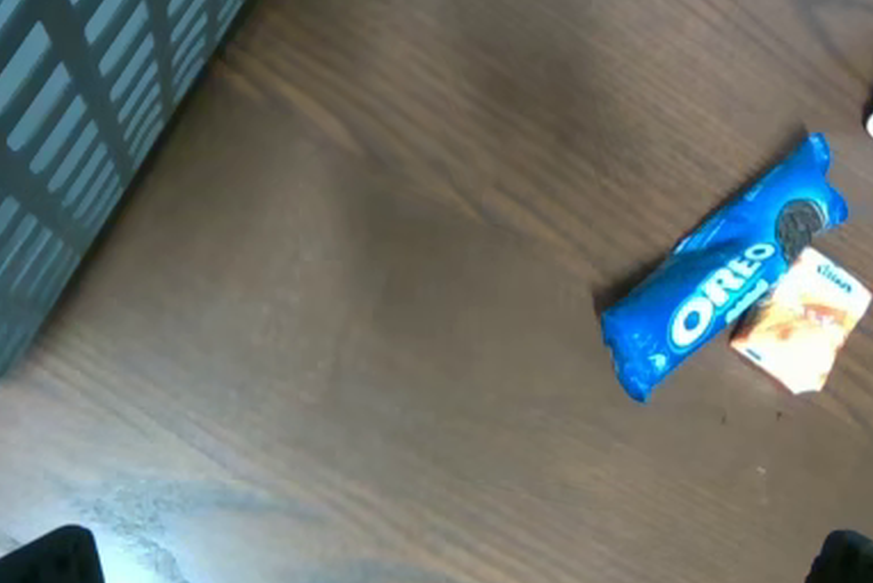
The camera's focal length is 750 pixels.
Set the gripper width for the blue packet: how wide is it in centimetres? 5.4 centimeters
